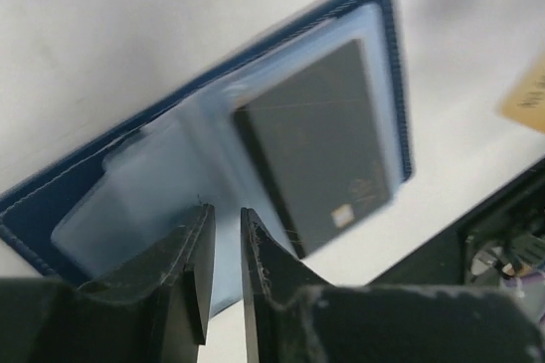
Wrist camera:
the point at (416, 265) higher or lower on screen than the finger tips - Lower
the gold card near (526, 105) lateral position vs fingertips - Right: 9.5 centimeters
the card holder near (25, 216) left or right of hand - Left
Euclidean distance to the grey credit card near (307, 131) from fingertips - 4.3 centimeters
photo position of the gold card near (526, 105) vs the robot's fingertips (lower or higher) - Higher
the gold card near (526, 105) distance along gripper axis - 1.1 centimeters
